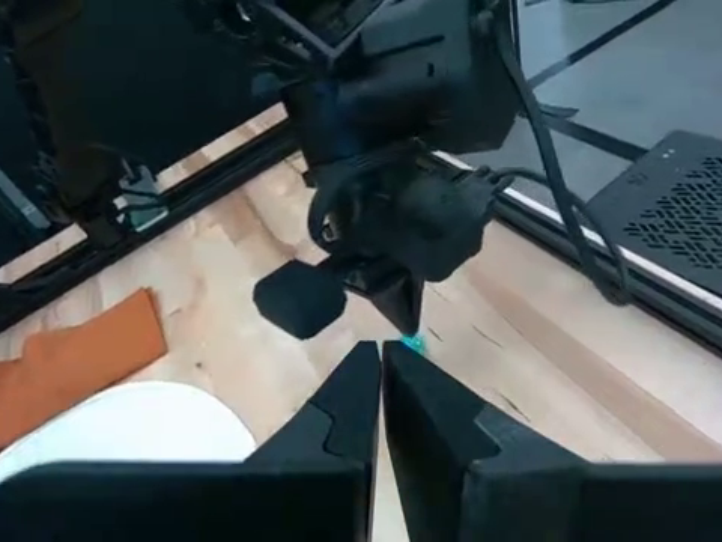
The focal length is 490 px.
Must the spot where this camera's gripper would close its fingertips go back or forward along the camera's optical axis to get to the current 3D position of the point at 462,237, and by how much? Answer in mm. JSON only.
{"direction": "forward", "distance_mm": 173}

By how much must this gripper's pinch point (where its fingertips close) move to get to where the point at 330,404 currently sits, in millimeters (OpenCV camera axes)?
(-8, 1, -37)

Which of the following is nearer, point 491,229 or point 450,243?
point 450,243

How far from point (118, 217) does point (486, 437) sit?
2.257 ft

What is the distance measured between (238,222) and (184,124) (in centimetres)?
88.9

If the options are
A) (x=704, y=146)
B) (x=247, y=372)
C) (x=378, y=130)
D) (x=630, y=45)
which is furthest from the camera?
(x=630, y=45)

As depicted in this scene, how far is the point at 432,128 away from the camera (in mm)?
251

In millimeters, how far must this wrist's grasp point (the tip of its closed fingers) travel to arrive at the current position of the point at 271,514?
76

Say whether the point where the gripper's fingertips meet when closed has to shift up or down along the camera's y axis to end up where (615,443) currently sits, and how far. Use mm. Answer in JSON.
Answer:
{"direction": "down", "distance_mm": 91}

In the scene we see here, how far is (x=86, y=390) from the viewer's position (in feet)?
1.590

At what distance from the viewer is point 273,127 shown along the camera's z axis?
0.762m

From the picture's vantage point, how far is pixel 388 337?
1.408ft

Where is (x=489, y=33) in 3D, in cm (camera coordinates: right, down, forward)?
(6.0, -11.1, 23.3)

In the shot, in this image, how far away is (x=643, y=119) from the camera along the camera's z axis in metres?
1.684

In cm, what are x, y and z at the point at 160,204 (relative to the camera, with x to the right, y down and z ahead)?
(-28.8, -9.6, 68.0)

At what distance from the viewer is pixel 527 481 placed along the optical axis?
44 mm

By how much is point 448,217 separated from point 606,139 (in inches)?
64.52

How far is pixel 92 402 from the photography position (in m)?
0.473

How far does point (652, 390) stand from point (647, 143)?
1521 millimetres

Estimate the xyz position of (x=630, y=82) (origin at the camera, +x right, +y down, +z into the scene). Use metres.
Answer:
(0.993, -0.697, 1.855)

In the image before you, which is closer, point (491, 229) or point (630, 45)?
point (491, 229)

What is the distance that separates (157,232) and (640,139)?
5.136ft

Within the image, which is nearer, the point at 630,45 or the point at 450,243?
the point at 450,243

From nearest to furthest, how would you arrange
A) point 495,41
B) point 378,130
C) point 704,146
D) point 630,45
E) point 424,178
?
1. point 495,41
2. point 378,130
3. point 424,178
4. point 704,146
5. point 630,45

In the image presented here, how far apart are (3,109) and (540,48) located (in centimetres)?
210.1

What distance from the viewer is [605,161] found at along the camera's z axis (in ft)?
5.234

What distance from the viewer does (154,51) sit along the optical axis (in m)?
1.239
